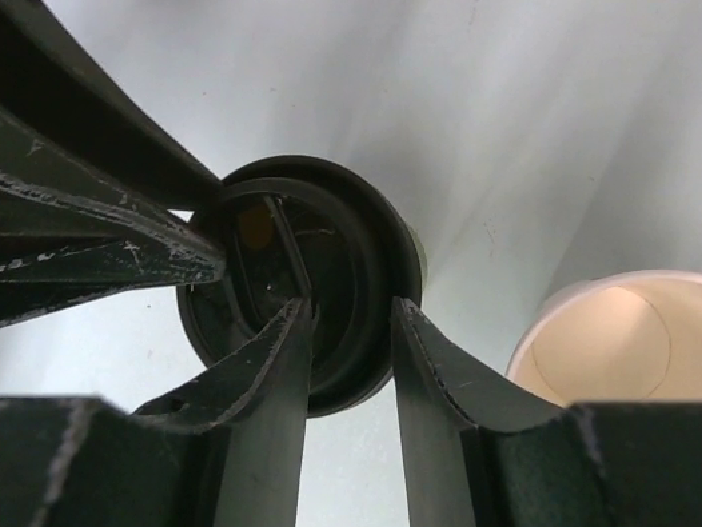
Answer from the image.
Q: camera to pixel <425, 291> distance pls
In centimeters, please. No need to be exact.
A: 27
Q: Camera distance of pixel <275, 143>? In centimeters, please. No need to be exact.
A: 30
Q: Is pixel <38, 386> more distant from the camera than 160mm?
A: yes
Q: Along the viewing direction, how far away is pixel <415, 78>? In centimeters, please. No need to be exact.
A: 27
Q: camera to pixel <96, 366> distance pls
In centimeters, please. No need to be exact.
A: 34
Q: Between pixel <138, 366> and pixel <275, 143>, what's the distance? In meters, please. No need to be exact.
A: 0.16
